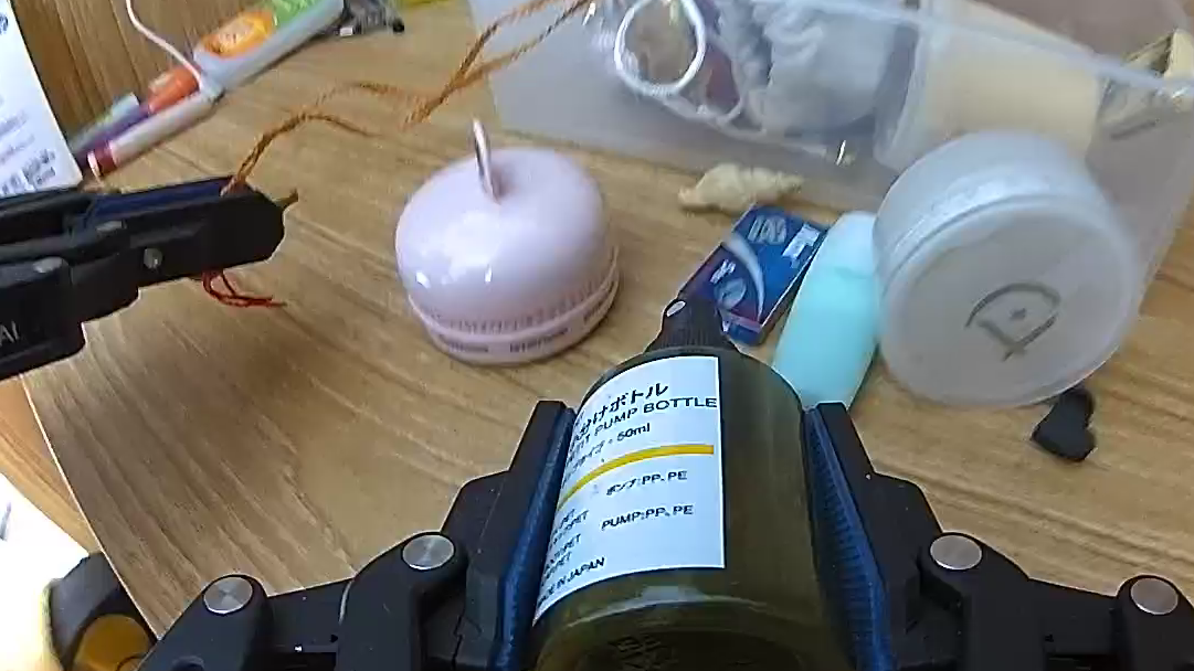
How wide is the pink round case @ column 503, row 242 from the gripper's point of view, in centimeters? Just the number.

6.1

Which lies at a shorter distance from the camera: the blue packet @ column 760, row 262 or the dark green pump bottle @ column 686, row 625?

dark green pump bottle

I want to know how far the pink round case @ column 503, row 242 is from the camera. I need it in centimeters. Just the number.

16.3

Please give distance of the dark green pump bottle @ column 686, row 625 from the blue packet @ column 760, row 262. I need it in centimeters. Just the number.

13.6

